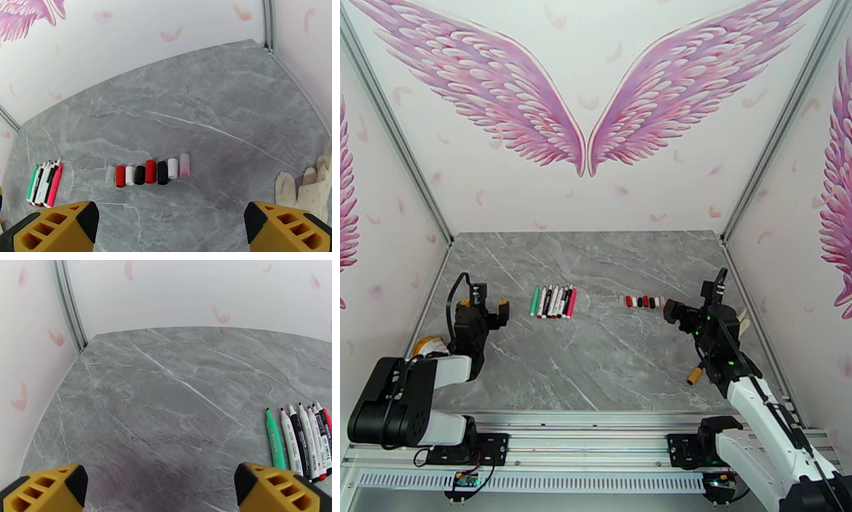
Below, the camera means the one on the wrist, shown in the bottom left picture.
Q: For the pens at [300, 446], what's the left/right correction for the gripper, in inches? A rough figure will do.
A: Right: 7 in.
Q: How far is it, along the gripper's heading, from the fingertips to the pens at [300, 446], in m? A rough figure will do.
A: 0.05 m.
